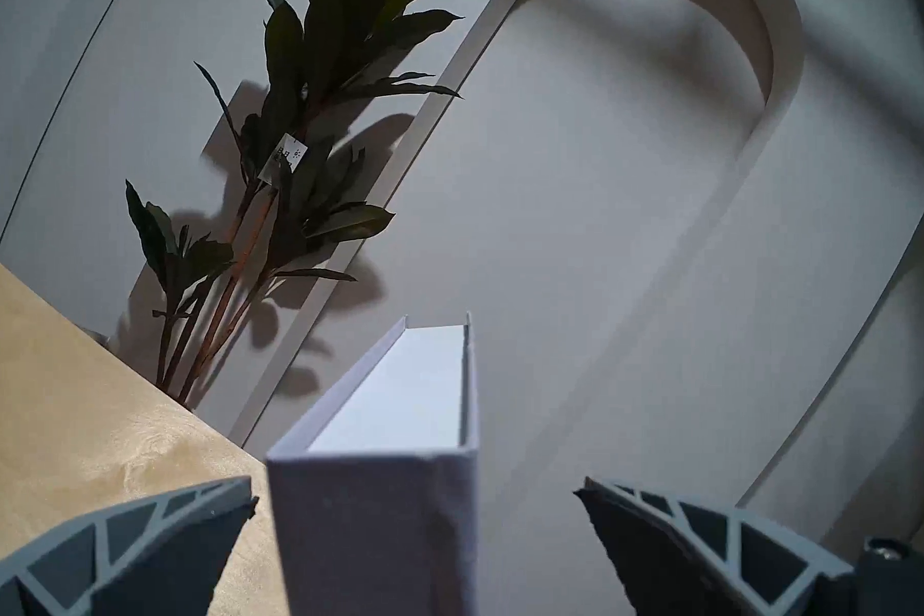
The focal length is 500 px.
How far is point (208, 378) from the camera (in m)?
1.446
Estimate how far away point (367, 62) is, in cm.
111.4
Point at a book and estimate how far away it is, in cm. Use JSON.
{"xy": [372, 479], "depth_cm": 6.9}
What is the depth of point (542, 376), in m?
1.488
